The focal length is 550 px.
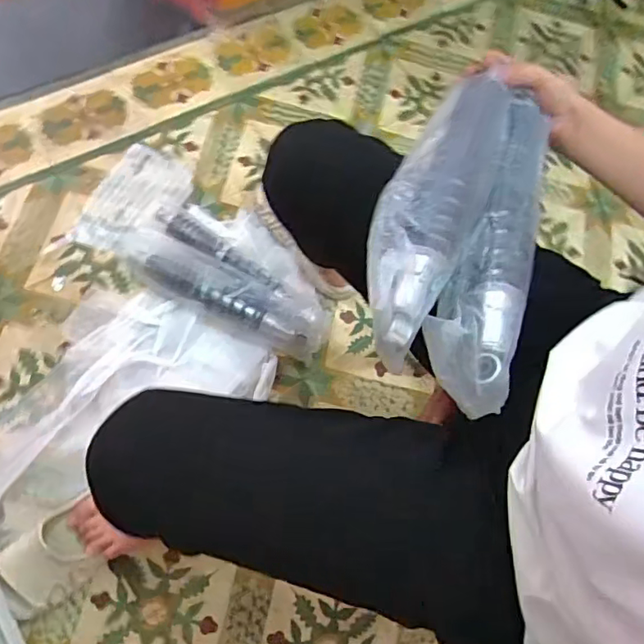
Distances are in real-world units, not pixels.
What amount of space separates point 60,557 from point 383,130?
983 millimetres

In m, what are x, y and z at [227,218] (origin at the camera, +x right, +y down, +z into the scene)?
(-0.184, -0.202, 1.079)

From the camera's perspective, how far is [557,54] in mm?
1360

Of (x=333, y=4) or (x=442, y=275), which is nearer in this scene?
(x=442, y=275)

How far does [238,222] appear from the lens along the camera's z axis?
1.07 m

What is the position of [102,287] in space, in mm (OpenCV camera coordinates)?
(-397, -62, 1004)

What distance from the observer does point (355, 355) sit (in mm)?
1030

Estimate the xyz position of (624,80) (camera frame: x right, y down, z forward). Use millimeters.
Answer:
(745, -593, 1363)

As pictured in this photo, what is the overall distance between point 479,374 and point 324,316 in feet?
1.85

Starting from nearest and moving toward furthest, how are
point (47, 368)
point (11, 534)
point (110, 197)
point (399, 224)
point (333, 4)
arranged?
point (399, 224) → point (11, 534) → point (47, 368) → point (110, 197) → point (333, 4)

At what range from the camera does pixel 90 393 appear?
35.84 inches

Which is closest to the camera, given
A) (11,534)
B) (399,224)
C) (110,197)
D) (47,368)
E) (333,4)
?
(399,224)

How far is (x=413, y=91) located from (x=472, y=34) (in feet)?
0.86

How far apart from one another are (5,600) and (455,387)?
2.382 ft

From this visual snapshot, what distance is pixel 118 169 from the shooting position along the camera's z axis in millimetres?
1096

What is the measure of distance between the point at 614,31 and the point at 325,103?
796 millimetres

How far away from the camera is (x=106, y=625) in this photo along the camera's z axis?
841 mm

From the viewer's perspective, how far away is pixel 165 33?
4.262ft

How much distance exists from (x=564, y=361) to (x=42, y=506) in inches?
31.84

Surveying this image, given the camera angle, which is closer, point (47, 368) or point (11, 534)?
point (11, 534)

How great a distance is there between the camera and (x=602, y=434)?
14.46 inches

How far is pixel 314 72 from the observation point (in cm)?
122.3
